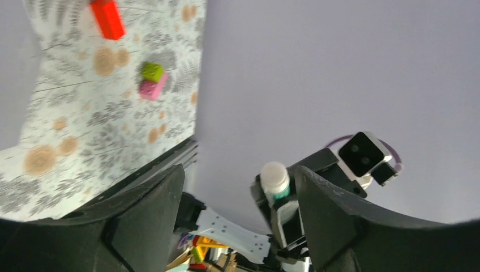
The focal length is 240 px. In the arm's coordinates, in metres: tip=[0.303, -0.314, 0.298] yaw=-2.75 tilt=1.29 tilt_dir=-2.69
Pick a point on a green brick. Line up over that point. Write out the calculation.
Green brick: pixel (152, 72)
Going straight down, the gripper lands: left of the image
Offset right in the image ~ 0.270 m
Offset up in the image ~ -0.137 m
Image right, in the arm's axes = (cos(yaw), sin(yaw)) = (cos(-2.75), sin(-2.75)) = (-0.924, -0.382)
Image up, in the arm's axes = (-sin(yaw), cos(yaw)) = (0.382, -0.924)
Move = offset right * image right + offset up * image up = 0.270 * (-0.924, -0.382) + (-0.137) * (0.382, -0.924) = (-0.302, 0.023) m
Goal = tip + move = (0.303, -0.314) + (-0.302, 0.023) = (0.001, -0.291) m
Distance to move = sqrt((-0.302)**2 + 0.023**2) = 0.303 m
Already lined up (within 0.02 m)? 0.303 >= 0.02, so no
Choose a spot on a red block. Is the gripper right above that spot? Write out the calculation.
Red block: pixel (107, 29)
Going straight down, the gripper lands: left of the image
Offset right in the image ~ 0.207 m
Offset up in the image ~ -0.029 m
Image right, in the arm's axes = (cos(yaw), sin(yaw)) = (cos(-2.75), sin(-2.75)) = (-0.924, -0.382)
Image up, in the arm's axes = (-sin(yaw), cos(yaw)) = (0.382, -0.924)
Move = offset right * image right + offset up * image up = 0.207 * (-0.924, -0.382) + (-0.029) * (0.382, -0.924) = (-0.202, -0.052) m
Goal = tip + move = (0.303, -0.314) + (-0.202, -0.052) = (0.101, -0.366) m
Distance to move = sqrt((-0.202)**2 + (-0.052)**2) = 0.209 m
Lined up (within 0.02 m)? 0.209 >= 0.02, so no
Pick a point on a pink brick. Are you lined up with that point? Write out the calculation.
Pink brick: pixel (150, 88)
Going straight down, the gripper lands: left of the image
Offset right in the image ~ 0.253 m
Offset up in the image ~ -0.163 m
Image right, in the arm's axes = (cos(yaw), sin(yaw)) = (cos(-2.75), sin(-2.75)) = (-0.924, -0.382)
Image up, in the arm's axes = (-sin(yaw), cos(yaw)) = (0.382, -0.924)
Move = offset right * image right + offset up * image up = 0.253 * (-0.924, -0.382) + (-0.163) * (0.382, -0.924) = (-0.296, 0.054) m
Goal = tip + move = (0.303, -0.314) + (-0.296, 0.054) = (0.007, -0.260) m
Distance to move = sqrt((-0.296)**2 + 0.054**2) = 0.301 m
Lined up (within 0.02 m)? 0.301 >= 0.02, so no
